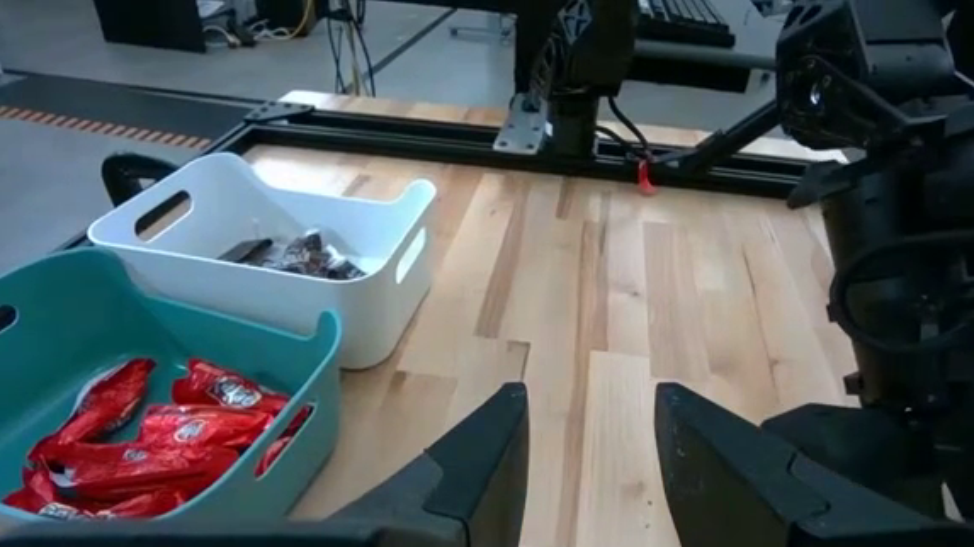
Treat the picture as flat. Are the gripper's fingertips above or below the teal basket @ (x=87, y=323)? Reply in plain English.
The gripper's fingertips appear below the teal basket @ (x=87, y=323) in the picture.
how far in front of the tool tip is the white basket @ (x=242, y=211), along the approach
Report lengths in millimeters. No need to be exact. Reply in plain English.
The forward distance from the fingertips along the gripper's pointing direction to the white basket @ (x=242, y=211) is 353 mm.
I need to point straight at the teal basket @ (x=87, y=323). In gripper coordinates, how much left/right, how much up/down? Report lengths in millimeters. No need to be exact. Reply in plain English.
To line the gripper up with the teal basket @ (x=87, y=323) in its own frame, it should move 293 mm left and 68 mm down.
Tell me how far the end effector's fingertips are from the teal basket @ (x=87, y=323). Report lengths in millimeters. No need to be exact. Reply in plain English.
The gap between the jaw tips and the teal basket @ (x=87, y=323) is about 370 mm.
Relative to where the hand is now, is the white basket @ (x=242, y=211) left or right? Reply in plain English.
Relative to my fingers, the white basket @ (x=242, y=211) is on my left.
